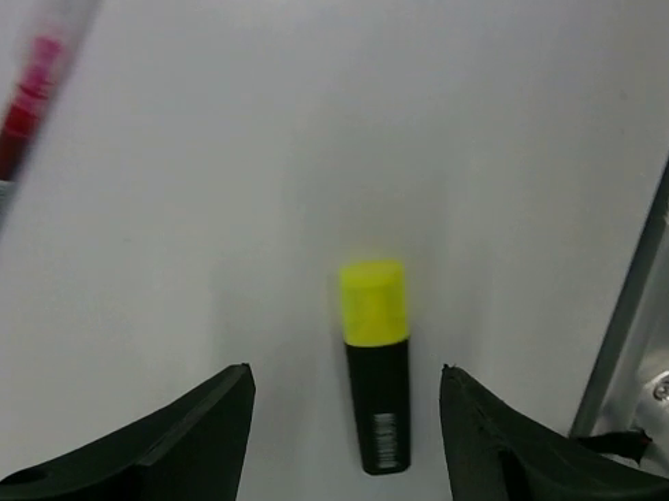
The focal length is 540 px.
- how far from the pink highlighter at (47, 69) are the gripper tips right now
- 14.9 centimeters
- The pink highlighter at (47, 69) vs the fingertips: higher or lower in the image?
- higher
